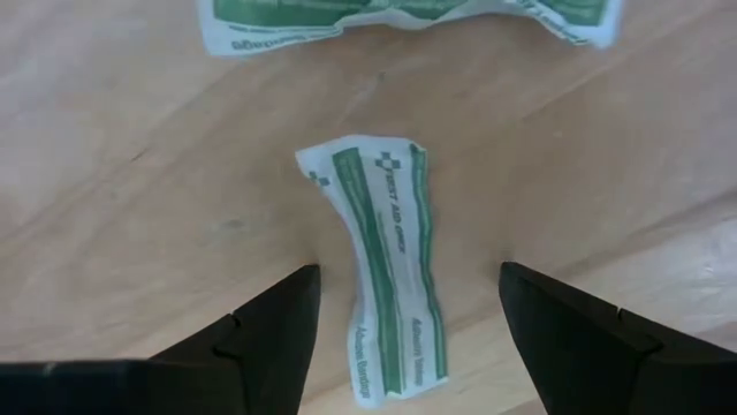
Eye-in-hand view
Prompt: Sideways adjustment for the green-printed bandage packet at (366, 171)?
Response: Left by 1.1 centimeters.

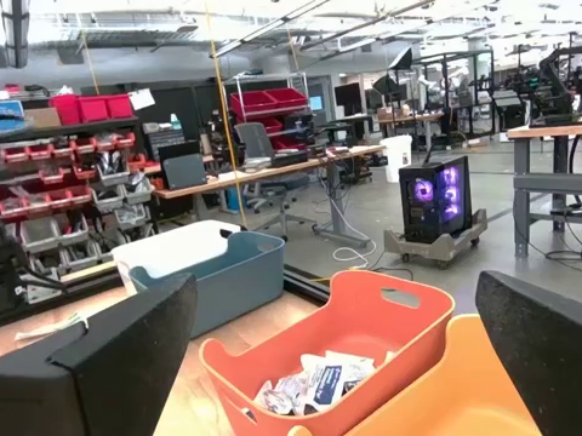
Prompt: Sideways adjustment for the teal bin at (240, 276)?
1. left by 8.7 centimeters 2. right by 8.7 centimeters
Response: 1

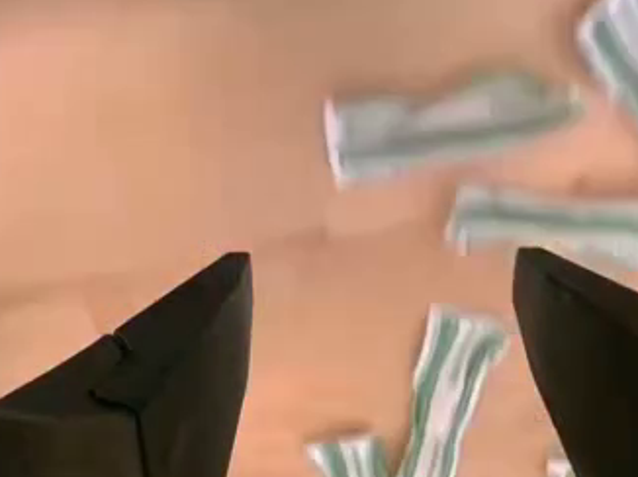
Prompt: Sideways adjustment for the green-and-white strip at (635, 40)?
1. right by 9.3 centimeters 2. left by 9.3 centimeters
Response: 1

